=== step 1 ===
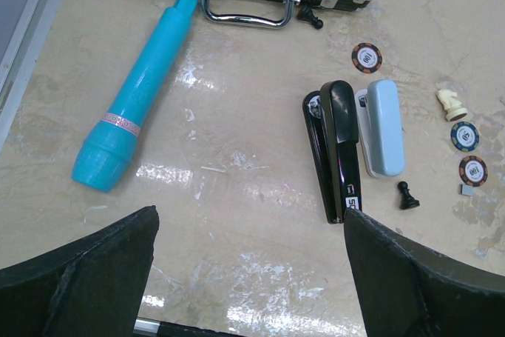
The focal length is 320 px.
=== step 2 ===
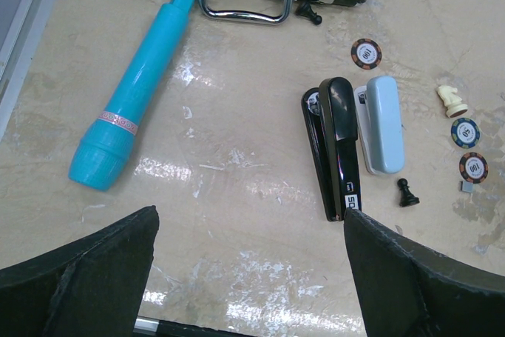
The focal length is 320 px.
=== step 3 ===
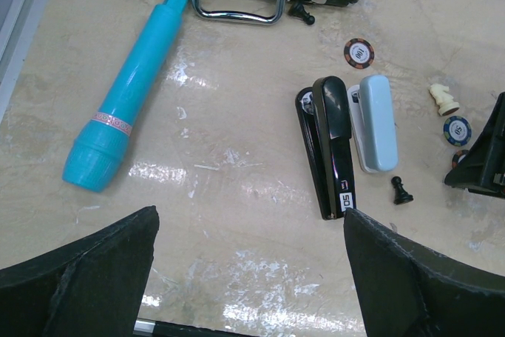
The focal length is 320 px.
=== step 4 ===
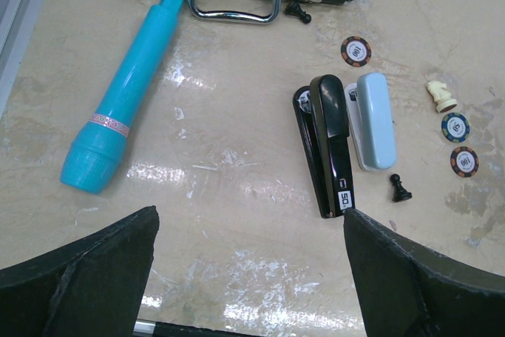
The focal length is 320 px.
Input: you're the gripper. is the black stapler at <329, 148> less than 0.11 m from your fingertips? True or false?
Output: false
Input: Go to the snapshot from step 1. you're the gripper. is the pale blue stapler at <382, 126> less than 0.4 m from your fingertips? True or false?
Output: true
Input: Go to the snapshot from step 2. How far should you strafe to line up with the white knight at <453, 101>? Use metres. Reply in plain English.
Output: For the white knight at <453, 101>: 0.24 m to the right.
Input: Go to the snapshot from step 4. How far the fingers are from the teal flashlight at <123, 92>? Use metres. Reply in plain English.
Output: Around 0.22 m to the teal flashlight at <123, 92>.
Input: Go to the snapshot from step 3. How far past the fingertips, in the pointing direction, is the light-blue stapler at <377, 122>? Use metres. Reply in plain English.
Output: I'd say 0.17 m.
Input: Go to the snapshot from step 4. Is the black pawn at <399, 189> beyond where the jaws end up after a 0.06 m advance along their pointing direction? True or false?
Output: true
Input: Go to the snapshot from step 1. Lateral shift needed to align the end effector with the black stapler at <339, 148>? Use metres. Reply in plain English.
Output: 0.08 m to the right, roughly.
